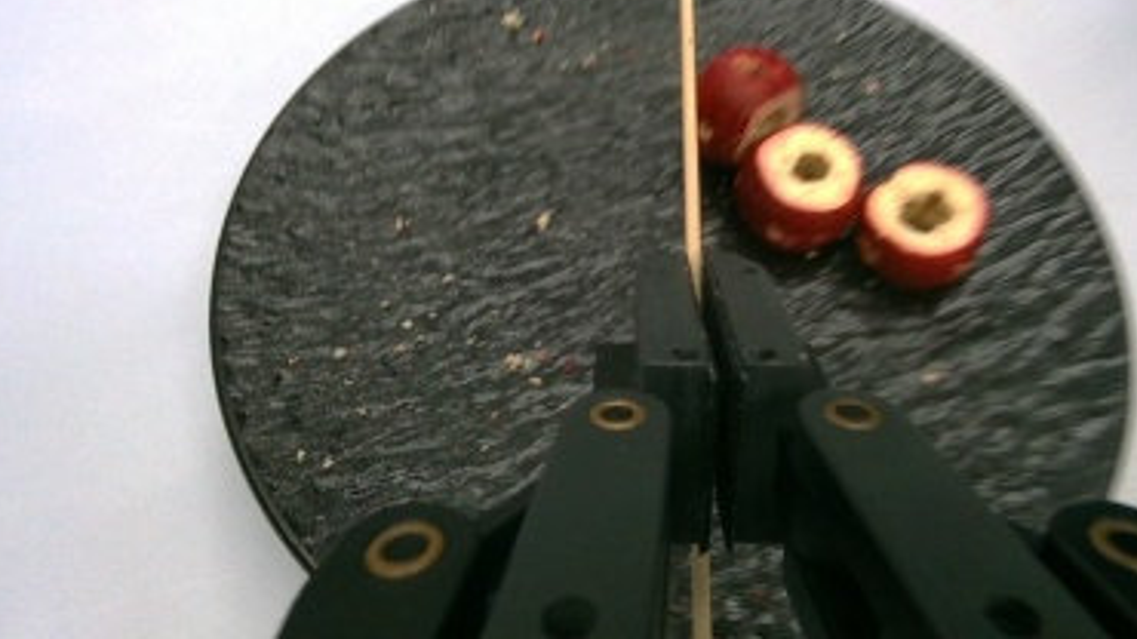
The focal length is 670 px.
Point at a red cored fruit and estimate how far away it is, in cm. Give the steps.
Pixel: (923, 228)
Opposite edges: (901, 288), (943, 162)
Span in pixels = sqrt((943 - 901)^2 + (288 - 162)^2) = 133 px
Real span ≈ 3.3 cm
Distance from the camera = focal length * real span / span in pixels = 670 * 3.3 / 133 = 16.6 cm
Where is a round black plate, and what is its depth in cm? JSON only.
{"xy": [416, 311], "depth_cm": 15.1}
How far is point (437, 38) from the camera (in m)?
0.19
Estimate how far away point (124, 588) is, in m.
0.13
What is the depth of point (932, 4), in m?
0.24
